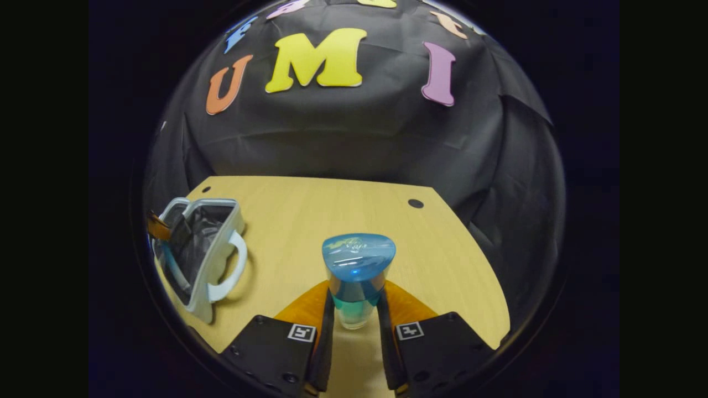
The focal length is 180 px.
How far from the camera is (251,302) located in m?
0.238

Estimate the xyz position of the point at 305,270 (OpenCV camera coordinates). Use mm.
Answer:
(-81, 113, 313)

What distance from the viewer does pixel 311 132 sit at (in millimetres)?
585

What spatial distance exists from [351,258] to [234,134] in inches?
31.70

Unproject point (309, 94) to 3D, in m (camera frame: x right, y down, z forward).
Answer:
(-0.137, -0.469, 0.480)

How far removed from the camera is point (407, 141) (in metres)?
0.595

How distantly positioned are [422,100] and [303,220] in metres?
0.601

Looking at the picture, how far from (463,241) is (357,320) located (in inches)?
16.01

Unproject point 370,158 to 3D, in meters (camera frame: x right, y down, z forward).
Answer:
(0.078, -0.245, 0.648)

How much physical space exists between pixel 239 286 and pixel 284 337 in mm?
271

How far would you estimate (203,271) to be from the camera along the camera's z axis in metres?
0.202

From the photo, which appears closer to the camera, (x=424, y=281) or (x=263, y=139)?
(x=424, y=281)

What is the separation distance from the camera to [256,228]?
39.9cm

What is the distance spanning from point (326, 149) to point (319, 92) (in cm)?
25.0

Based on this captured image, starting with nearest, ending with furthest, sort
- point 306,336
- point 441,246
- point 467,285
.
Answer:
point 306,336
point 467,285
point 441,246

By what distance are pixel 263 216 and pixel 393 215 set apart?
1.146ft

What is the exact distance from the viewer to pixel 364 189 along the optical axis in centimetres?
59.8

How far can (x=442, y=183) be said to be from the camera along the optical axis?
721mm

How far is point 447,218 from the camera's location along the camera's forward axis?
495 millimetres

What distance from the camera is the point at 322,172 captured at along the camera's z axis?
700mm

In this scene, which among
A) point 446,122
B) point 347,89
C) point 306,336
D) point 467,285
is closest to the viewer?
point 306,336

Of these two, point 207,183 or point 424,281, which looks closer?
point 424,281

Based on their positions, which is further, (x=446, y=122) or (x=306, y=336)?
(x=446, y=122)
